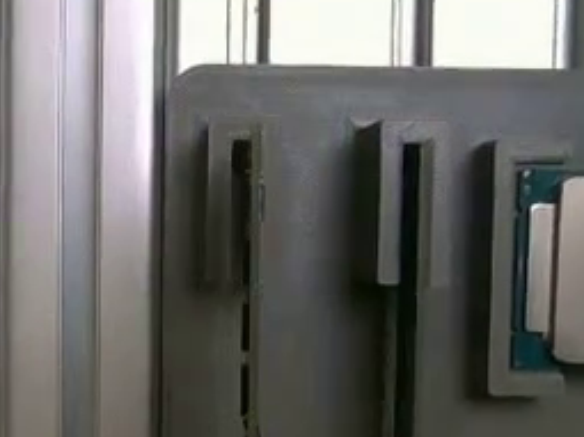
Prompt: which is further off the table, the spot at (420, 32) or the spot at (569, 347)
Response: The spot at (569, 347)

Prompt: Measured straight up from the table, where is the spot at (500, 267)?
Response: 1.8 centimetres

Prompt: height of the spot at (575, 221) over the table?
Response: 2.2 centimetres

